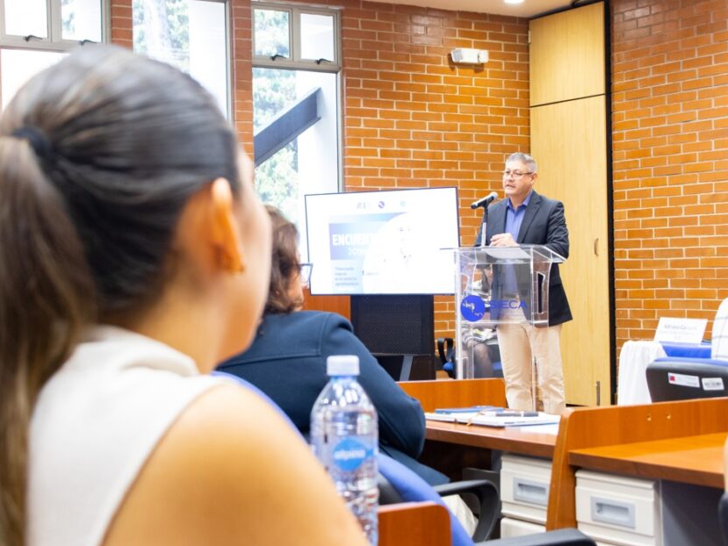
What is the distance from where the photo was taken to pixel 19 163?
0.66 m

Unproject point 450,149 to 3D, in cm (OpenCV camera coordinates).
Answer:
(70, -101, 853)

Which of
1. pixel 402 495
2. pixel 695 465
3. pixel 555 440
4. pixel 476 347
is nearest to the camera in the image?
pixel 402 495

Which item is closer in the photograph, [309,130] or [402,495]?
[402,495]

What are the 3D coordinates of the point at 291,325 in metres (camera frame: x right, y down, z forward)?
(-0.16, 0.12, 2.36)

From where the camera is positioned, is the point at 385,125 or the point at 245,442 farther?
the point at 385,125

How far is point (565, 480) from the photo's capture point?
8.34ft

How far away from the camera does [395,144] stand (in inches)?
327

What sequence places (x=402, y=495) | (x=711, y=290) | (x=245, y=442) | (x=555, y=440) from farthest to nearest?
1. (x=711, y=290)
2. (x=555, y=440)
3. (x=402, y=495)
4. (x=245, y=442)

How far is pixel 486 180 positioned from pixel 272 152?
188 centimetres

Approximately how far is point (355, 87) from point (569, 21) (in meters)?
1.84

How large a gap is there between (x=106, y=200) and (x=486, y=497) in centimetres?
223

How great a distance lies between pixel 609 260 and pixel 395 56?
2.33 m

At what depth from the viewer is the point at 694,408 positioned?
2765 millimetres

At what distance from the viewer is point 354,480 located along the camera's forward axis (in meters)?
1.59

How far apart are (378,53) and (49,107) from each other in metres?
7.75

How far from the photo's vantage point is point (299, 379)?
2288 millimetres

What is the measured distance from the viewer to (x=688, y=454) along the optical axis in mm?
2469

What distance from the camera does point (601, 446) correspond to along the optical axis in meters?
2.60

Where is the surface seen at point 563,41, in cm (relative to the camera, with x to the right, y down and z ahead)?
(162, -188, 846)

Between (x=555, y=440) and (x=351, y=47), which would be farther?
(x=351, y=47)

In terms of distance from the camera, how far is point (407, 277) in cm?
631

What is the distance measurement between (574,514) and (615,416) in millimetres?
264
